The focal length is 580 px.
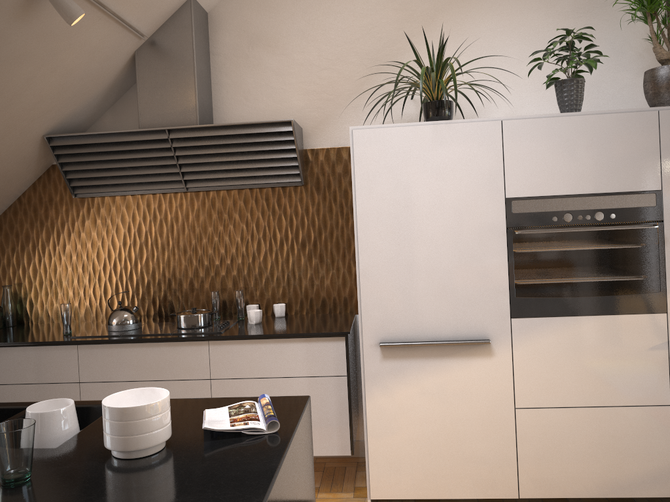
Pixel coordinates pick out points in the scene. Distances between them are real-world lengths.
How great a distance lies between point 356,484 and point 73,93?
9.22 ft

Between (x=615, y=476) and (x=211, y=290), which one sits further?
(x=211, y=290)

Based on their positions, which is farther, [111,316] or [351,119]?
[351,119]

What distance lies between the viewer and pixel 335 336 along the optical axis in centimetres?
314

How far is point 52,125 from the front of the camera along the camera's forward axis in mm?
3507

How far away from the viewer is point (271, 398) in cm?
204

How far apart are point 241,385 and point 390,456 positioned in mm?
885

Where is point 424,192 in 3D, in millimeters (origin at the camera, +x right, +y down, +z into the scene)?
(450, -170, 2899)

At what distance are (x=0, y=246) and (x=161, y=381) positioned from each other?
165 cm

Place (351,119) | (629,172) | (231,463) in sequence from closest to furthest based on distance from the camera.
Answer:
(231,463) → (629,172) → (351,119)

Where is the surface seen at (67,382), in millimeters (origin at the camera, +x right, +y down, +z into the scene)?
(-1514, 881, 3276)

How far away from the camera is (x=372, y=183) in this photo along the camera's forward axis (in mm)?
2924

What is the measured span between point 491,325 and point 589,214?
0.72 metres

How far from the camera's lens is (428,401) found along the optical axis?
9.57 feet

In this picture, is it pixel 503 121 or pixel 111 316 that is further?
pixel 111 316

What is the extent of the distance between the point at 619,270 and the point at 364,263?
4.07 ft

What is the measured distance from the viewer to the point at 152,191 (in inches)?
149

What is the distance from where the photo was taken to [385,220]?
292cm

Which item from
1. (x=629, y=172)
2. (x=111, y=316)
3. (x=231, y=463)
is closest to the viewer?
(x=231, y=463)

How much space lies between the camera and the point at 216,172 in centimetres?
368

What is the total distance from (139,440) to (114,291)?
251cm

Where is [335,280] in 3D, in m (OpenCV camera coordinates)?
(0.00, 0.35, 3.74)

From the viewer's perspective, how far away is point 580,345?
2847mm
